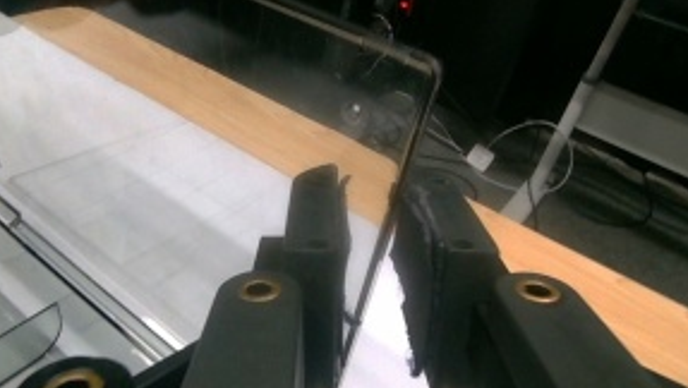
1. Taking depth into account, what's the distance between pixel [581, 228] and pixel [272, 276]? Roughly is fine. Reply in plain English.
Roughly 1.6 meters in a straight line.
2. Estimate how far from the lens pixel [25, 336] is. Roughly is fine. Reply in plain English.
It's about 0.2 meters away.
3. depth of pixel [530, 159]
Roughly is fine. Reply in plain English.
Roughly 1.7 meters from the viewpoint.
4. Estimate the distance that separates pixel [274, 288] and pixel [631, 13]. Roughly is fine. Reply in plain English.
Close to 1.5 meters.
5. Next, the distance between pixel [679, 106] and pixel [25, 336]. Roughly is fine. Reply in plain English.
The distance is about 1.5 meters.
6. Estimate depth: pixel [581, 228]. Roughly is fine. Reply in plain English.
About 1.5 meters from the camera.
7. What's the distance from my viewpoint to pixel [679, 106]? Roughly is fine. Reply in plain English.
Roughly 1.3 meters.
8. Depth estimate for pixel [631, 13], please. Roughly is fine. Reply in plain English.
Depth: 1.3 meters.
